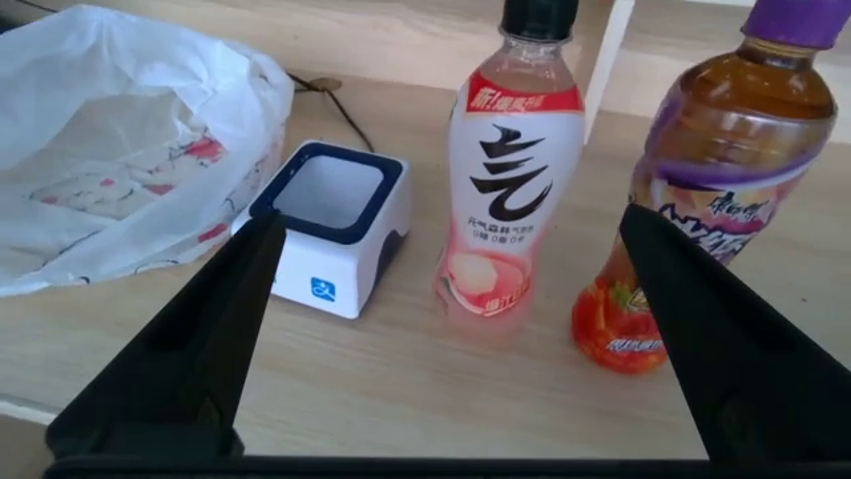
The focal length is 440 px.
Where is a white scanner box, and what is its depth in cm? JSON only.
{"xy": [330, 226], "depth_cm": 29.4}
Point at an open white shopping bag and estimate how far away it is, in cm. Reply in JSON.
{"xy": [120, 147], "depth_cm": 46.5}
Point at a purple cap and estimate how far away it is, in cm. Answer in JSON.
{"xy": [798, 21], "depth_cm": 16.2}
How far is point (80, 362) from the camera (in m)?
0.277
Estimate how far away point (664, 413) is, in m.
0.273
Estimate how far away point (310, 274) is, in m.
0.291
